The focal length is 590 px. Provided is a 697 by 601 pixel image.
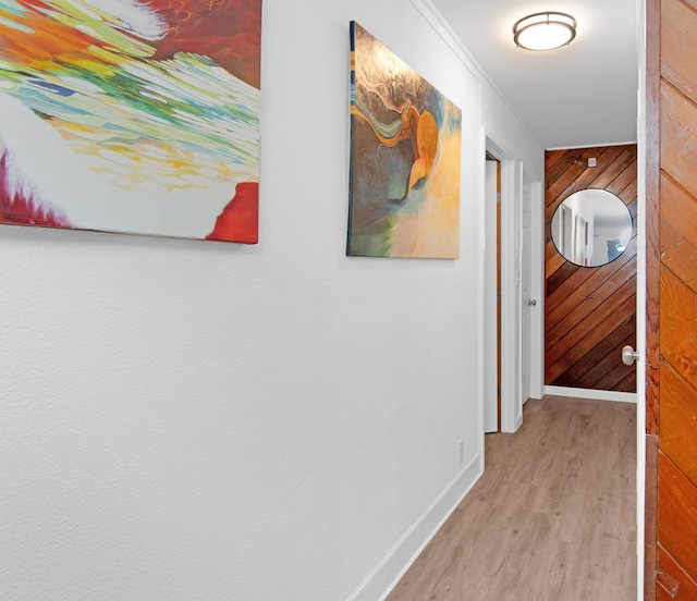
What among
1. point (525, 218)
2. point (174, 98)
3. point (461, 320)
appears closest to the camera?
point (174, 98)

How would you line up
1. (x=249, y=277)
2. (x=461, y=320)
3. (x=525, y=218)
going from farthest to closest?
1. (x=525, y=218)
2. (x=461, y=320)
3. (x=249, y=277)

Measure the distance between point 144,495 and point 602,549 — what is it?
2.19 meters

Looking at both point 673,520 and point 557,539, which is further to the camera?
point 557,539

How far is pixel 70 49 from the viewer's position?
38.4 inches

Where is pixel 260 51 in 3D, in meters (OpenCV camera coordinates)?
(-0.22, -0.62, 1.46)

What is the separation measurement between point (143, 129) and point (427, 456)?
6.51 ft

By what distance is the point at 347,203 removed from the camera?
192cm

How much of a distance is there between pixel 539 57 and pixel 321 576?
2.78m

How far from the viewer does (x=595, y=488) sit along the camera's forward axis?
3.28 meters

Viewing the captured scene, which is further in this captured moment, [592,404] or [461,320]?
[592,404]

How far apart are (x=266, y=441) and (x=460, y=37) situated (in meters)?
2.32

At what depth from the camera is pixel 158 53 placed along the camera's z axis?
1146 mm

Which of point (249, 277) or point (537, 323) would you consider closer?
point (249, 277)

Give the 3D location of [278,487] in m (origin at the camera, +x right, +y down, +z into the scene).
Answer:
(-0.19, 0.51, 1.60)

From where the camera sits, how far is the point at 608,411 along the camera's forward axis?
4988mm

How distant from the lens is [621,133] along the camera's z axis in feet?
15.9

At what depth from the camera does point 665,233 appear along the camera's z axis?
1.35m

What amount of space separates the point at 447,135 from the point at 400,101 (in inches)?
22.6

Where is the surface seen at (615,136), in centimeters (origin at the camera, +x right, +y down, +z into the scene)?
(226, -139, 498)

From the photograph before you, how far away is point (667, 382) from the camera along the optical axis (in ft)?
4.47

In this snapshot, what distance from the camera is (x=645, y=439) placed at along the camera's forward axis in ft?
4.58

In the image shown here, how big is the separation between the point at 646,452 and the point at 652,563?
0.86 ft
